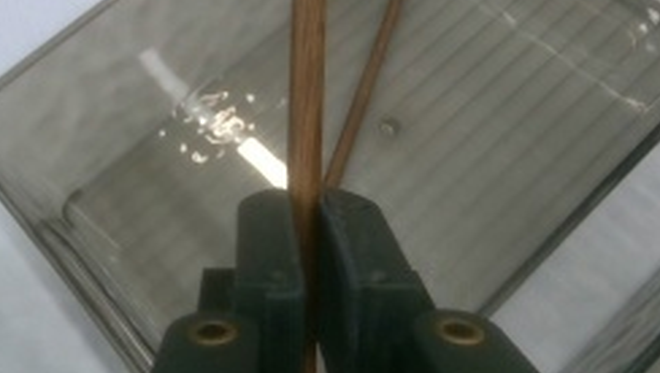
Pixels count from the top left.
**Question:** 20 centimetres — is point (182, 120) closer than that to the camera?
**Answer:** No.

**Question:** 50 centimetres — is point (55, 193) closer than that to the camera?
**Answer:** Yes.

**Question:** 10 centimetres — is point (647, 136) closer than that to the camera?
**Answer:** No.

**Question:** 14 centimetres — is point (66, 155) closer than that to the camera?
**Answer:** No.

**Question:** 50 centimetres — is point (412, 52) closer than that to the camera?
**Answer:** Yes.

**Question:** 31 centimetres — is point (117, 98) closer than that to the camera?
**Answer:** Yes.

